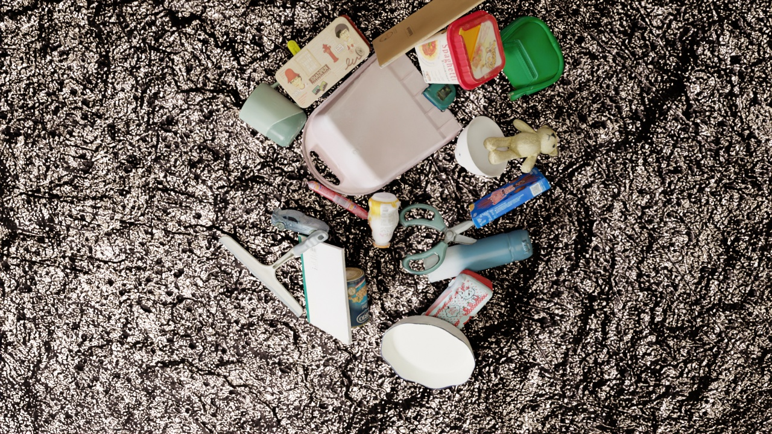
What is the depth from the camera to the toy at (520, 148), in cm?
103.8
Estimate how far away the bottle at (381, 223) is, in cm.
112.4
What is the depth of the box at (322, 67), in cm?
102.3
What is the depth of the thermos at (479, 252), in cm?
113.1
